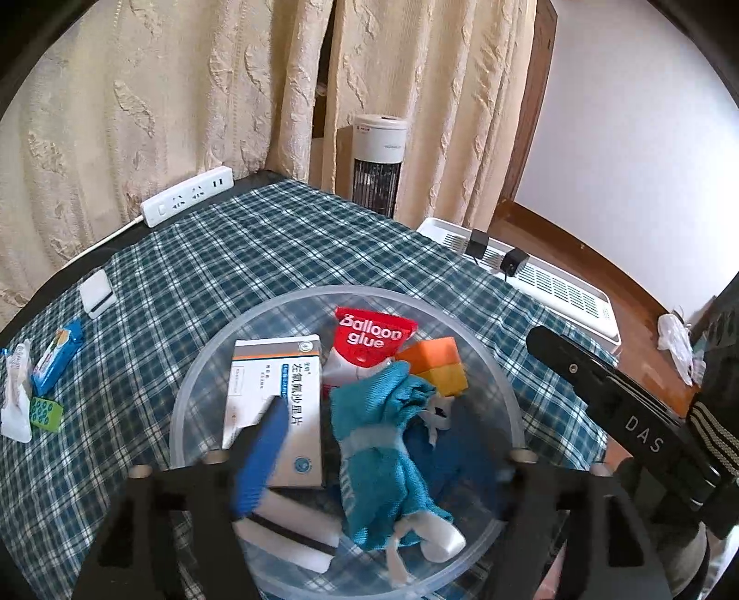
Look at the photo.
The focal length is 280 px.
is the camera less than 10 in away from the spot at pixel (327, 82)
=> No
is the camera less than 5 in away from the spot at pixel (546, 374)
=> No
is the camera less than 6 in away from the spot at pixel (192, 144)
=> No
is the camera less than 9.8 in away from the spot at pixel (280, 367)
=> Yes
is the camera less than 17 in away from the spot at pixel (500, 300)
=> Yes
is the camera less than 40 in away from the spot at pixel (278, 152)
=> Yes
